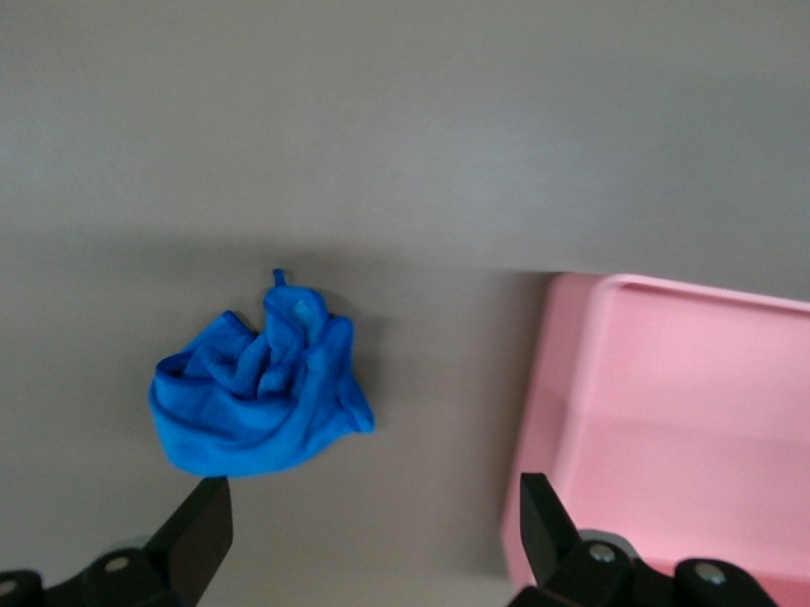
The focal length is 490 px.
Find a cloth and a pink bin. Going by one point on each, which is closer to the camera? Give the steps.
Cloth: pixel (248, 404), depth ≈ 32.4 cm
Pink bin: pixel (665, 429), depth ≈ 36.3 cm
Comparison: 32.4 < 36.3
Closer: cloth
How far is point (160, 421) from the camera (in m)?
0.325
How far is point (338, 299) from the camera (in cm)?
34.3
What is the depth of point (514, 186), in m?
0.331
